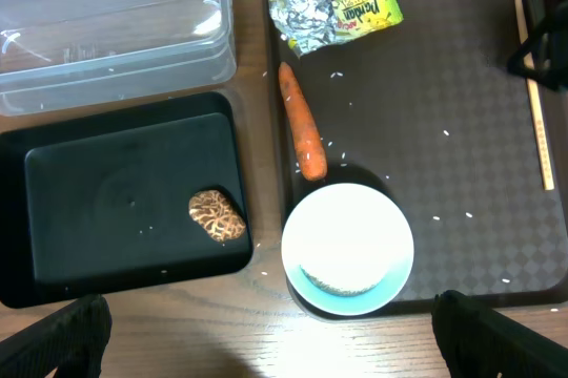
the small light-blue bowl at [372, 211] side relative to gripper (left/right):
right
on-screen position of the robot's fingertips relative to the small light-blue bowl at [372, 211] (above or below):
below
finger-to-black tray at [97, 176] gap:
36 centimeters
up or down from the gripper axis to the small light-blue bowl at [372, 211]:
down
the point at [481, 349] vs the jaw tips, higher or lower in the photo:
lower
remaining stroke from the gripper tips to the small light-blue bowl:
22 centimeters
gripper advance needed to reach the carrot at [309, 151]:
26 centimeters
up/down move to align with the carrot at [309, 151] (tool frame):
5 centimeters down
